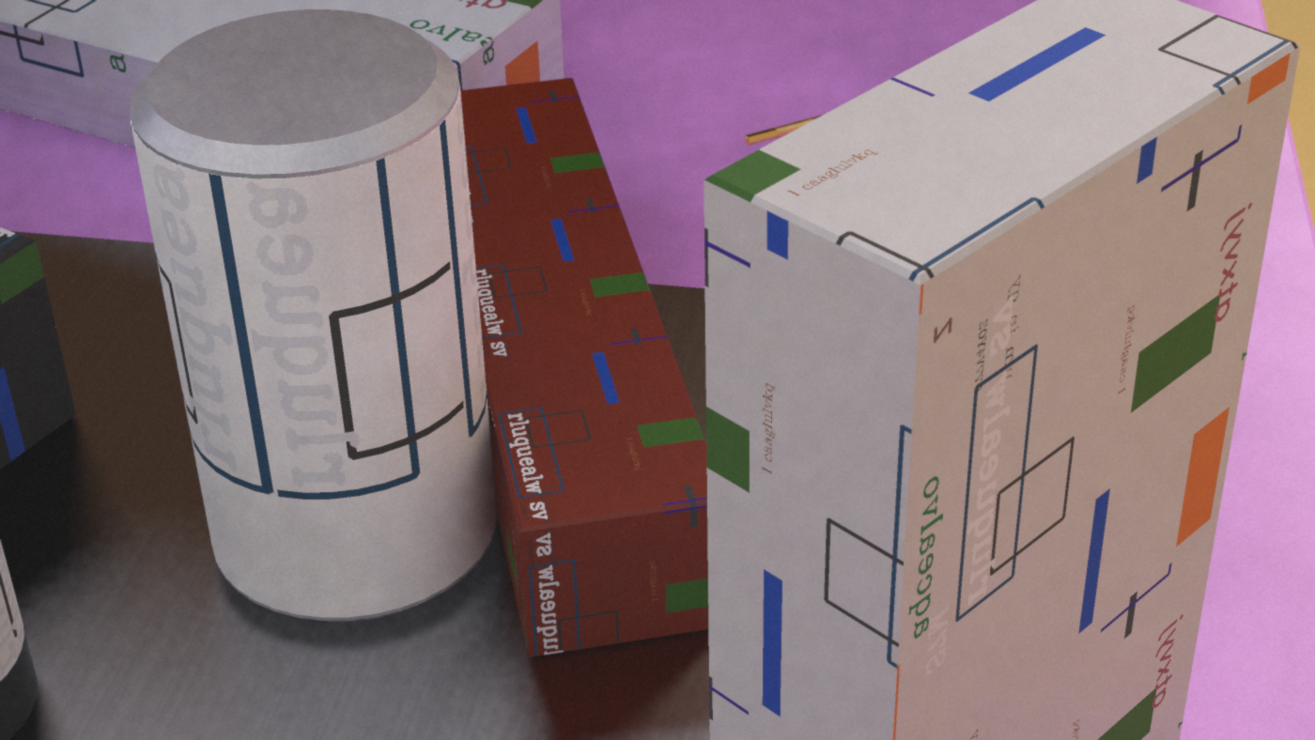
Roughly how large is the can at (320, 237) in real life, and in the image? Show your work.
True size ≈ 13.3 cm
Endpoints: (277, 12), (393, 613)
Size in pixels = sqrt((393 - 277)^2 + (613 - 12)^2) = 612 px
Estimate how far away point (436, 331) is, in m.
0.434
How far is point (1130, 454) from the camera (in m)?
0.326
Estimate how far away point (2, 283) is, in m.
0.497
